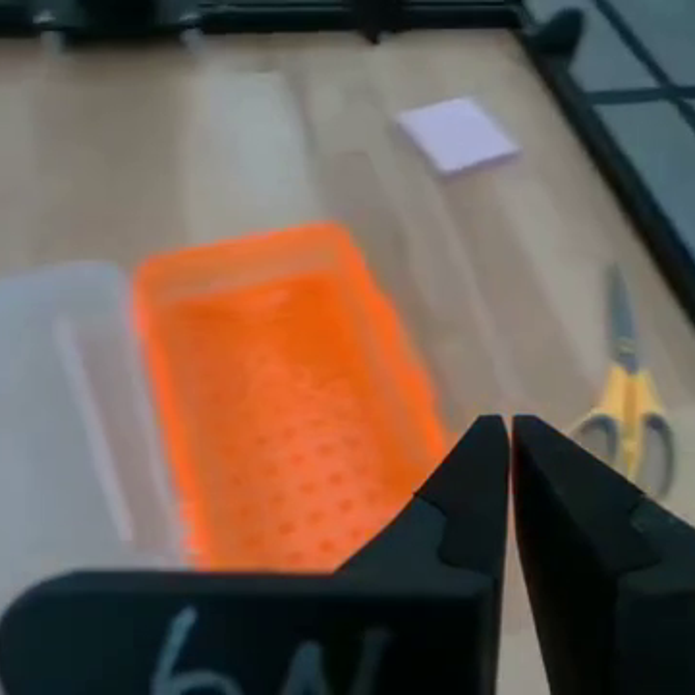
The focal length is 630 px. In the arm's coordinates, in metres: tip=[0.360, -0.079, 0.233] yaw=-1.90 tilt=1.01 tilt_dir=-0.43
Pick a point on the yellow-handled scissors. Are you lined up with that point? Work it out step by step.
Yellow-handled scissors: pixel (626, 410)
Going straight down, the gripper lands at: (384, 683)
Gap right in the picture ≈ 0.148 m
Gap up in the picture ≈ 0.163 m
Picture right, in the arm's axes = (cos(yaw), sin(yaw)) = (cos(-1.90), sin(-1.90)) = (-0.323, -0.946)
Picture up, in the arm's axes = (-sin(yaw), cos(yaw)) = (0.946, -0.323)
Move = gap right × picture right + gap up × picture up = 0.148 × (-0.323, -0.946) + 0.163 × (0.946, -0.323) = (0.106, -0.193) m
Goal = tip + move = (0.360, -0.079) + (0.106, -0.193) = (0.466, -0.272) m
Distance to move = √(0.106² + (-0.193)²) = 0.220 m
Lined up (within 0.02 m)? 0.220 ≥ 0.02, so no
